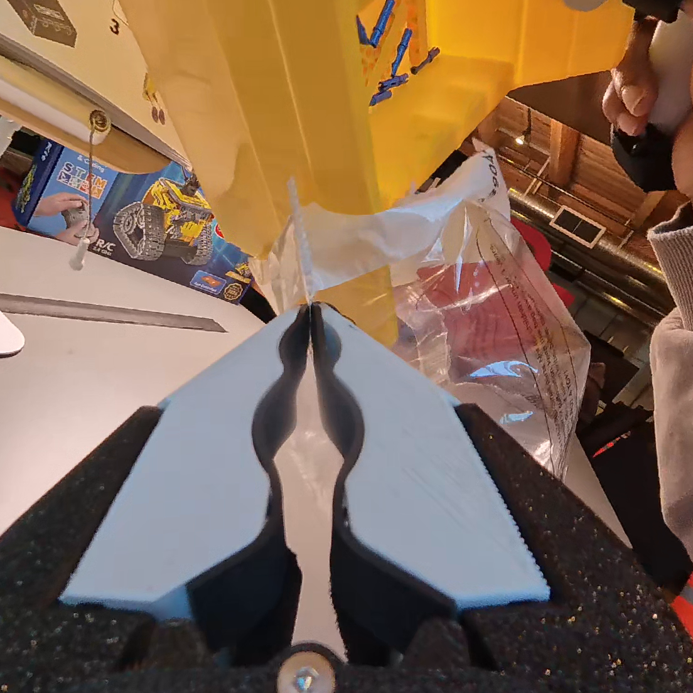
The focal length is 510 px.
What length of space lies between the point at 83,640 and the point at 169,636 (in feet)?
0.03

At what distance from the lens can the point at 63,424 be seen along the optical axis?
0.30m

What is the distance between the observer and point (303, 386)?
0.18m

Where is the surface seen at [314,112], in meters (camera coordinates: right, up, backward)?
(-0.010, 0.069, -0.152)

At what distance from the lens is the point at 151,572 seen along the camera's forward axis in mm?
65

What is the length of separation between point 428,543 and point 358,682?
23 millimetres

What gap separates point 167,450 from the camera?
8.4 centimetres

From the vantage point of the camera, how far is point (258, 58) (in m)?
0.15

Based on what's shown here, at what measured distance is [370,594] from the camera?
7.1 centimetres

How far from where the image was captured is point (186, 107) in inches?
7.38

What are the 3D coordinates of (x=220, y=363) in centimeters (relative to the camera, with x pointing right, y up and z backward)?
(-2.7, -0.4, -10.7)

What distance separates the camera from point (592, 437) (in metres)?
2.32

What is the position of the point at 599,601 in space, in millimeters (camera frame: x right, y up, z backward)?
(32, -32, -65)

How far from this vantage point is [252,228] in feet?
0.68
